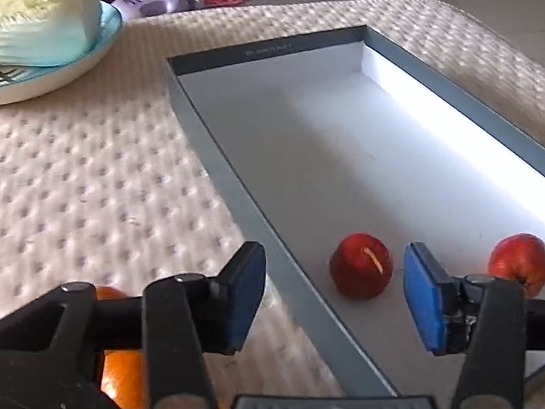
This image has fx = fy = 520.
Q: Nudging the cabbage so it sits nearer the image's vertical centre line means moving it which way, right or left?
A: Right
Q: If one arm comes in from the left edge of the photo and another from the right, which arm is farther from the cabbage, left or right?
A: Right
